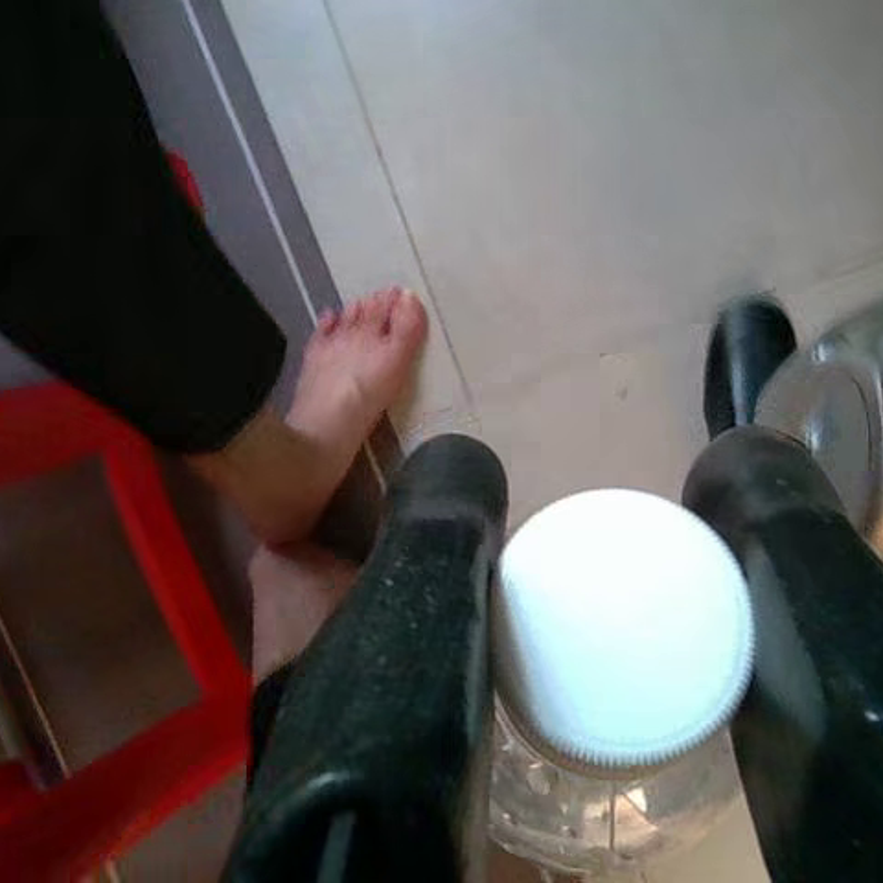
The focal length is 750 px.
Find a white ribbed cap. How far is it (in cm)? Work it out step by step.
Pixel: (620, 611)
Edges: (623, 490), (623, 766)
Apparent size = 766 − 490 = 276 px
True size ≈ 2.8 cm
Depth = focal length × true size ÷ apparent size = 750 × 2.8 ÷ 276 = 7.6 cm
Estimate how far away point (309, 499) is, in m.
0.613
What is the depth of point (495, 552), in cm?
7.9
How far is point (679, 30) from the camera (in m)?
0.598
